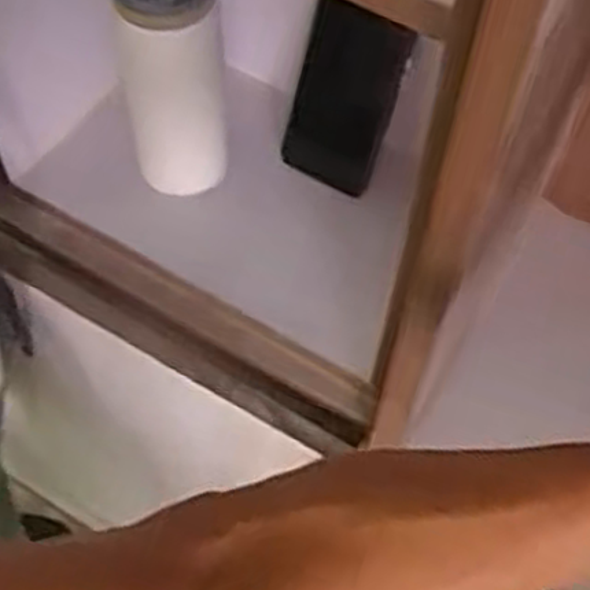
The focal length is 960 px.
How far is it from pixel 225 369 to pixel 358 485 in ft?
1.070

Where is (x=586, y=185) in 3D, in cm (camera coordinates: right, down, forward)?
(22.4, -8.4, 72.6)

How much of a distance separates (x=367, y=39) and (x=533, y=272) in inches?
9.20

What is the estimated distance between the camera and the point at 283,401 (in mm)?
696

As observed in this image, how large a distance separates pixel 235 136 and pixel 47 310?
0.202 meters

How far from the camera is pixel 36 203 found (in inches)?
29.76

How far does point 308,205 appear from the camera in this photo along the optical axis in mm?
749

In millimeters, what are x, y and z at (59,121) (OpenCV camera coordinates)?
(-186, -138, 752)

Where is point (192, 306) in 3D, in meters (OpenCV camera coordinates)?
(-0.076, 0.007, 0.719)

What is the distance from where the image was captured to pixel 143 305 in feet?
2.400

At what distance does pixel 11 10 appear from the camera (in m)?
0.674

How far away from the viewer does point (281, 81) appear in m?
0.810

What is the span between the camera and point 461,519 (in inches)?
14.54

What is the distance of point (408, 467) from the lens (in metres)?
0.396

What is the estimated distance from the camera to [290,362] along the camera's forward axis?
69.6 centimetres
